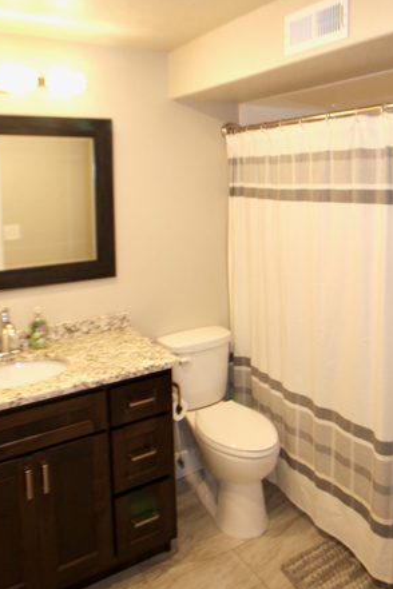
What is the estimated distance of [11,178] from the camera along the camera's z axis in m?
2.35

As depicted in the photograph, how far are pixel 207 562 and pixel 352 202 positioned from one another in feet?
5.73

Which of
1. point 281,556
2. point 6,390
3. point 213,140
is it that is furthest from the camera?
point 213,140

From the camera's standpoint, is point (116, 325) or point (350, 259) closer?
point (350, 259)

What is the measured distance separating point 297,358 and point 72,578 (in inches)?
52.5

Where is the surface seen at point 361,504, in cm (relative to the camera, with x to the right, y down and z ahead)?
(73, 91, 225)

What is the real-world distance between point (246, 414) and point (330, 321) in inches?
29.1

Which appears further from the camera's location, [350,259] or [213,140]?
[213,140]

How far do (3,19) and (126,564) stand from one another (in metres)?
2.42

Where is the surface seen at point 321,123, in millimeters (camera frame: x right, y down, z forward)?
(571, -783, 2125)

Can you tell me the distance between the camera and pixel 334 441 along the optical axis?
2358 millimetres

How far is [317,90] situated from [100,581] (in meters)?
2.46

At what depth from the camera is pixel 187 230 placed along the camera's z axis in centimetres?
288

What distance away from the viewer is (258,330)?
2.81 m

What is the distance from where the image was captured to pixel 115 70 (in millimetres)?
2495

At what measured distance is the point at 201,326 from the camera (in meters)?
3.02

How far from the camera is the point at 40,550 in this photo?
2.13m

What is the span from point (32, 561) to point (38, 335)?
904mm

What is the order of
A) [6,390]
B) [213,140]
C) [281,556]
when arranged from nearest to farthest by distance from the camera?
1. [6,390]
2. [281,556]
3. [213,140]

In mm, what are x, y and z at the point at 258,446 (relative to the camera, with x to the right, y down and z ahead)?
(297, 693, 2383)

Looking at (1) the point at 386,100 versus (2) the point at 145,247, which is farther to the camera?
(2) the point at 145,247

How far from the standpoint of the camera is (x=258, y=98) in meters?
2.64

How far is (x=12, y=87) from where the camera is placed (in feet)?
7.36
